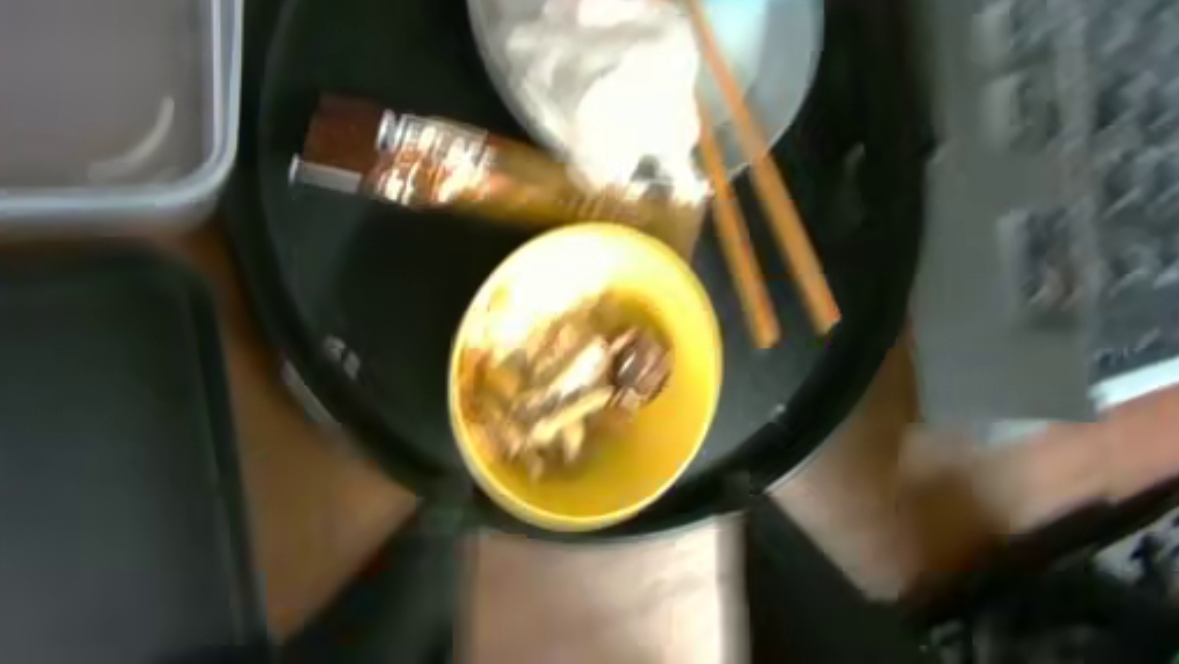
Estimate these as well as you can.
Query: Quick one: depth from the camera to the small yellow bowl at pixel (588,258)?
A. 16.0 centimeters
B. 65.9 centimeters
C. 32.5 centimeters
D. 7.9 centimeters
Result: C
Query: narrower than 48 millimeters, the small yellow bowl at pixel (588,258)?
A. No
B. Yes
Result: A
